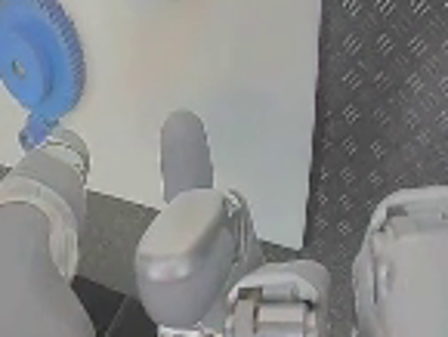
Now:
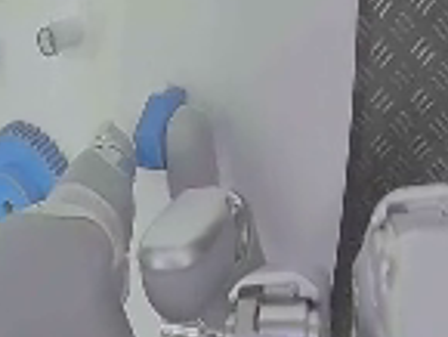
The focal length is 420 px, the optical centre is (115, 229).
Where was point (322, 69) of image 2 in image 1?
out of view
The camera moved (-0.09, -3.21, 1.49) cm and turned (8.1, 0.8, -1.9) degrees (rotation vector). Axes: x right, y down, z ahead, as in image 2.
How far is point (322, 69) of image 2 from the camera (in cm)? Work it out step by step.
Same point in image 1: out of view, so can't triangulate
Depth by eye: about 11.3 cm
